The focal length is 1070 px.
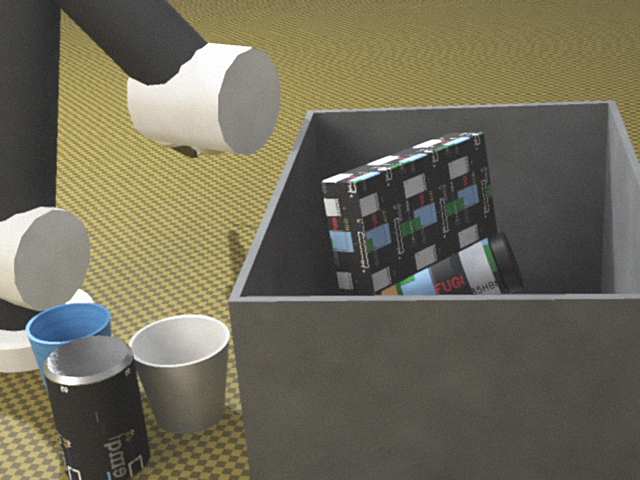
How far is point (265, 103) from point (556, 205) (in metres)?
0.31

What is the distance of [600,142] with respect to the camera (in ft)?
3.44

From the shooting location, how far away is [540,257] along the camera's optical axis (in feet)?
3.64

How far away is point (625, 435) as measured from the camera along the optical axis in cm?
72.9

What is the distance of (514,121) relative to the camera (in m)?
1.05

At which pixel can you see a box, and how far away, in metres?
(409, 211), 0.870 metres

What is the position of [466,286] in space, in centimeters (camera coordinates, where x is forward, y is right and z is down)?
(94.7, 12.9, 4.1)

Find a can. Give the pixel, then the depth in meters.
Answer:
(97, 409), 0.870 meters

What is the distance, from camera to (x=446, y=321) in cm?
70.8

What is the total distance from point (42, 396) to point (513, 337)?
0.53 meters

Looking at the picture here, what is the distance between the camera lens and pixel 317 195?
3.580ft

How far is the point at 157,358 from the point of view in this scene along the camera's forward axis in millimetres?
1000

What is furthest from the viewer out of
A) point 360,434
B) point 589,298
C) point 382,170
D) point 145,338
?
point 145,338

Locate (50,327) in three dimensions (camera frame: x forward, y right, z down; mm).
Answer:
(990, -248, 81)

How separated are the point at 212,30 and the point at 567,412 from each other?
175.8 cm

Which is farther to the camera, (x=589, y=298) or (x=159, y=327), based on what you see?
(x=159, y=327)

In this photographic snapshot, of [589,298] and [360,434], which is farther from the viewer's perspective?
[360,434]

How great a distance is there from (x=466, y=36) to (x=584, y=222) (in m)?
1.11

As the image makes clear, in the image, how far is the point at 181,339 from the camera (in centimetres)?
100.8
